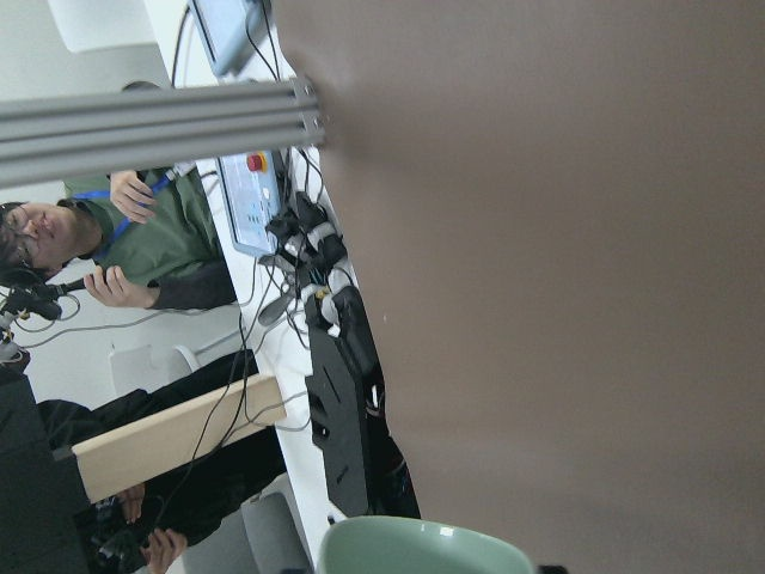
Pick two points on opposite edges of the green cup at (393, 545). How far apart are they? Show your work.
Real size ~ 6.5 cm
Endpoints: (322, 545), (512, 545)
Apparent size = 512 - 322 = 190 px
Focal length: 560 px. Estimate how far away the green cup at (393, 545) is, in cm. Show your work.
Distance from the camera = focal length * real size / apparent size = 560 * 6.5 / 190 = 19.2 cm
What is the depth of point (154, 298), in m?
1.329
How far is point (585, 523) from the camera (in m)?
0.449
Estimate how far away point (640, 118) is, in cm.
32.9
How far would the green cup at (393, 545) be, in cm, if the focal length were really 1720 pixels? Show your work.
Distance from the camera = focal length * real size / apparent size = 1720 * 6.5 / 190 = 58.8 cm
